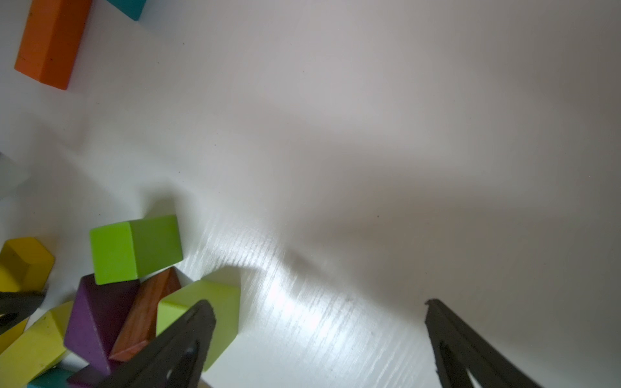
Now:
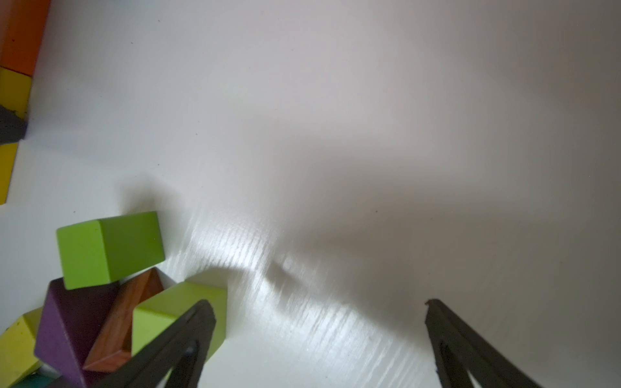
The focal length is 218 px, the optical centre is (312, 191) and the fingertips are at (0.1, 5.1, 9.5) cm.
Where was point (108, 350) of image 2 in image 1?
[133, 340]
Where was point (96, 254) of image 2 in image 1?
[126, 253]
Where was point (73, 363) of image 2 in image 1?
[100, 353]
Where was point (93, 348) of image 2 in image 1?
[118, 339]
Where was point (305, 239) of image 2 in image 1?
[314, 236]
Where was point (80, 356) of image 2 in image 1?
[106, 346]
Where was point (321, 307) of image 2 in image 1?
[327, 304]
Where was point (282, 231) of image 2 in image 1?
[292, 232]
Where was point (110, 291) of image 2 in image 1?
[130, 289]
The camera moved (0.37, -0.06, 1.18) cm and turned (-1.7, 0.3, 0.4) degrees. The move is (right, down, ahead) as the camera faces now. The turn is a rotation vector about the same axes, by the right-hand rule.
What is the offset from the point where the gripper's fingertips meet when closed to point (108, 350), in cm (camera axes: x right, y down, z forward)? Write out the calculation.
In image 1: (133, 340)
Lens distortion: small
Corrected for the turn = (133, 340) rotated by (1.7, -0.3, -0.4) degrees = (136, 333)
Disparity in x = 136 - 108 = 28 px
Pixels from centre = 136 - 312 = -176 px
Depth = (focal length * move right - pixels from centre * move ahead) / disparity = (218 * 0.37 - (-176) * 1.18) / 28 = (80.66 - (-207.68)) / 28 = 288.34 / 28 = 10.3 cm
Right of the camera ~ -9.7 cm
Down from the camera ~ 7.0 cm
From the fingertips = (right, down, depth) - fingertips = (-9.7, 7.0, 10.3) - (0.1, 5.1, 9.5) = (-9.8, 1.9, 0.8) cm
Between the fingers? no
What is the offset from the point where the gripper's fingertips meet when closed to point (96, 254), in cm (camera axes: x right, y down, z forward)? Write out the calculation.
In image 1: (126, 253)
Lens distortion: small
Corrected for the turn = (126, 253) rotated by (1.7, -0.3, -0.4) degrees = (126, 248)
Disparity in x = 126 - 96 = 30 px
Pixels from centre = 126 - 312 = -186 px
Depth = (focal length * move right - pixels from centre * move ahead) / disparity = (218 * 0.37 - (-186) * 1.18) / 30 = (80.66 - (-219.48)) / 30 = 300.14 / 30 = 10.0 cm
Right of the camera ~ -9.9 cm
Down from the camera ~ 2.7 cm
From the fingertips = (right, down, depth) - fingertips = (-9.9, 2.7, 10.0) - (0.1, 5.1, 9.5) = (-10.0, -2.4, 0.5) cm
Between the fingers? no
